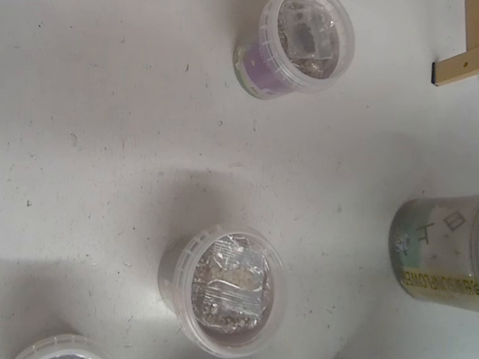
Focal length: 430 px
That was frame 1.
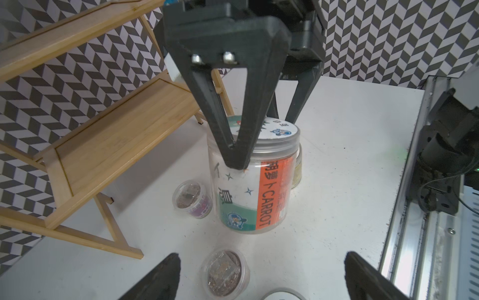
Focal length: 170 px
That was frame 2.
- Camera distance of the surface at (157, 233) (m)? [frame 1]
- 0.307 m
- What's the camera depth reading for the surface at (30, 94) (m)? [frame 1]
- 0.264 m
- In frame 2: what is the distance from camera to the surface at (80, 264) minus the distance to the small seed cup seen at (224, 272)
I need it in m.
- 0.118 m
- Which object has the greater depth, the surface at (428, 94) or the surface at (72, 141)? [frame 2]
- the surface at (428, 94)
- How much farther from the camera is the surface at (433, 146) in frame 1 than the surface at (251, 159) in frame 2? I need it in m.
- 0.338 m
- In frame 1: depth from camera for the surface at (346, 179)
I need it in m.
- 0.398 m
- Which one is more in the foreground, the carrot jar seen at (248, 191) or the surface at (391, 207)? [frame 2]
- the carrot jar seen at (248, 191)
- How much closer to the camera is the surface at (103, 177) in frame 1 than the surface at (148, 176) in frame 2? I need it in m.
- 0.191 m
